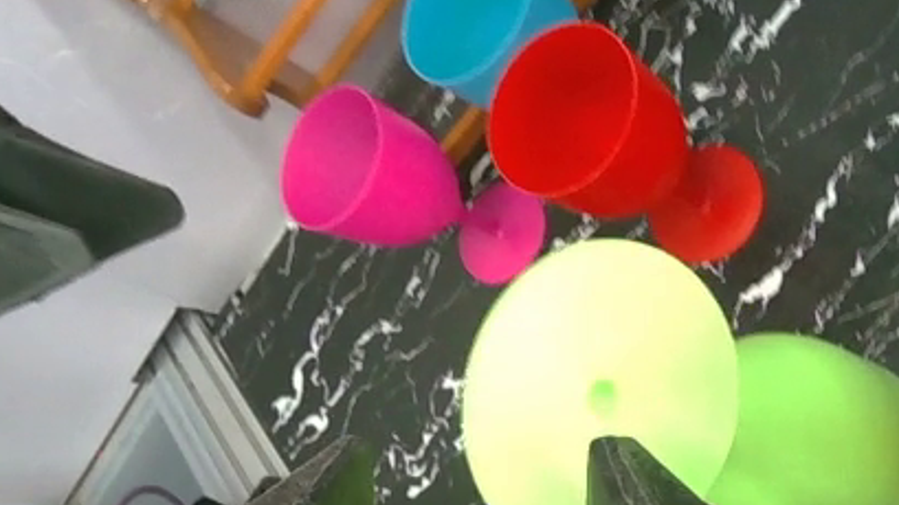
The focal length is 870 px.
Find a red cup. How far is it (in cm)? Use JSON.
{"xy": [585, 135], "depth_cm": 45.4}
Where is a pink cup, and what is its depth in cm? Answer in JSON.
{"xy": [346, 156], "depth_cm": 52.5}
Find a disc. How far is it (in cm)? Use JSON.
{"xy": [605, 343], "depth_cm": 20.0}
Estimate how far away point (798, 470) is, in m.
0.250
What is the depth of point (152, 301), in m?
0.794
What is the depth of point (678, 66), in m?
0.557
